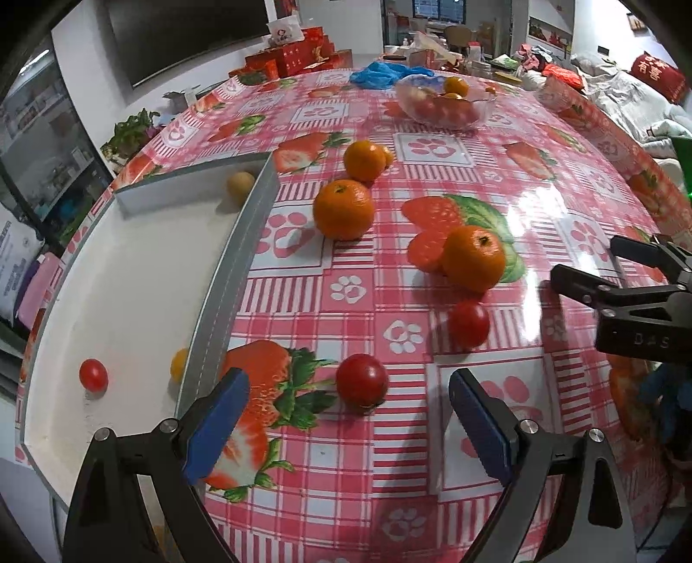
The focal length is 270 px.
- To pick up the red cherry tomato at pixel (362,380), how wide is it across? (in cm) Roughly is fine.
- Width-wise, the red cherry tomato at pixel (362,380) comes in at 2 cm.
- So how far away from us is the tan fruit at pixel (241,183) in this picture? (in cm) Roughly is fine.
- The estimated depth of the tan fruit at pixel (241,183) from the camera is 18 cm.
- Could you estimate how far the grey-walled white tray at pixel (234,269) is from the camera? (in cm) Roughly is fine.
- The z-distance from the camera to the grey-walled white tray at pixel (234,269) is 14 cm.
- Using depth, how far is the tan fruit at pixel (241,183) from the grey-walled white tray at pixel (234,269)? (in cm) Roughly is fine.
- From the tan fruit at pixel (241,183) to the grey-walled white tray at pixel (234,269) it is 9 cm.
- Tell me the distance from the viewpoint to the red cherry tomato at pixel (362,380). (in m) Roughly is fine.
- The z-distance from the camera to the red cherry tomato at pixel (362,380) is 0.11 m.
